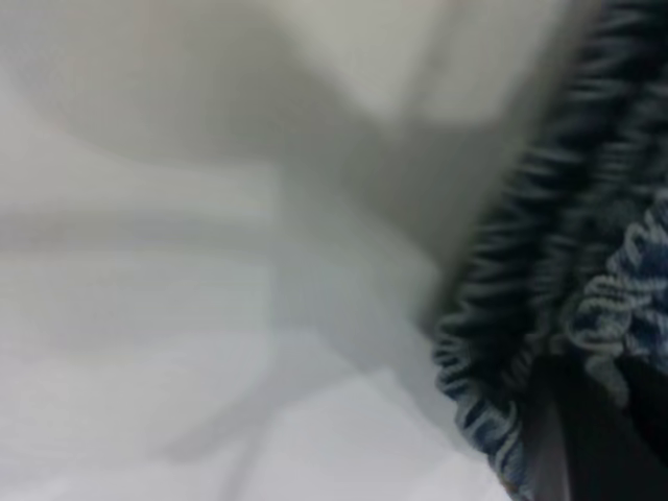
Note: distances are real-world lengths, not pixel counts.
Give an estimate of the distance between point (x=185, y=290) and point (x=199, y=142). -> Best guess: 2.6 cm.
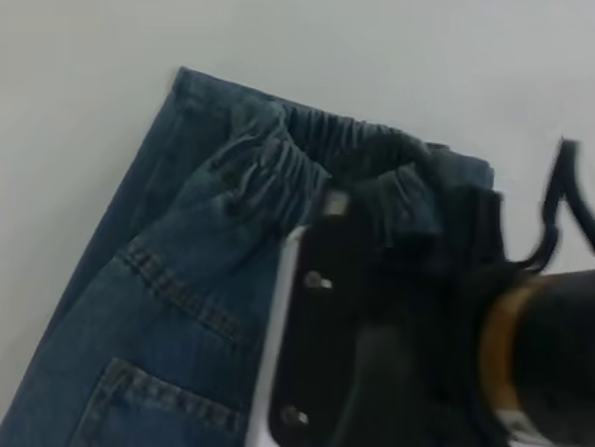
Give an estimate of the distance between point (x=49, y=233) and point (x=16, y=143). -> Best guess: 5.1 cm.
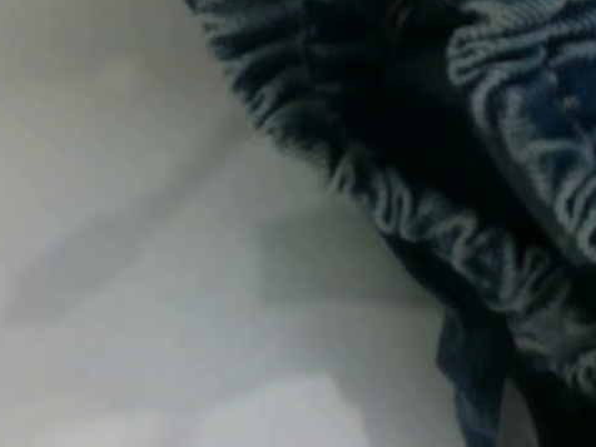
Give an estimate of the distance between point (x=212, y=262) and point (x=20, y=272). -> Best guess: 3.8 cm.
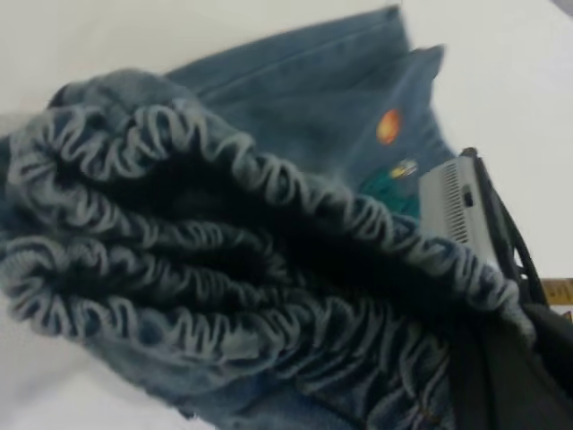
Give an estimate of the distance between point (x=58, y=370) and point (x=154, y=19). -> Best guess: 18.4 cm.
